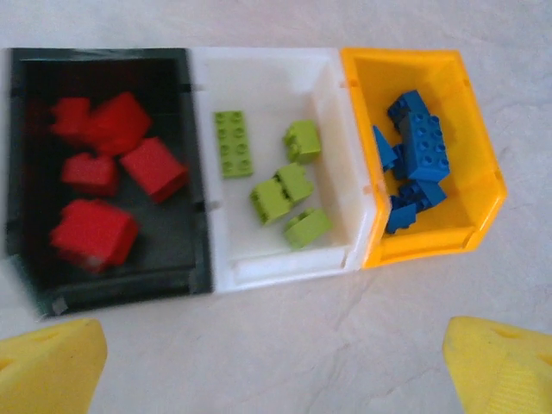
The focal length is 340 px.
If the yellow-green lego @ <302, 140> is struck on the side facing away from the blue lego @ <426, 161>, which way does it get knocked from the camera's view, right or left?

right

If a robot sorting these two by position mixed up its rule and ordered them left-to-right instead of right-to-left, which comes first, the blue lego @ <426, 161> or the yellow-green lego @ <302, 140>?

the yellow-green lego

